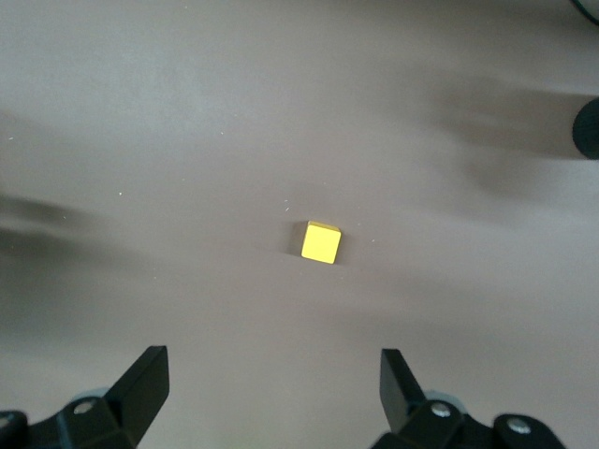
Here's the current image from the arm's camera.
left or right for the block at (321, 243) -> right
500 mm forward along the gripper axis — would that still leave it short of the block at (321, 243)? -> no
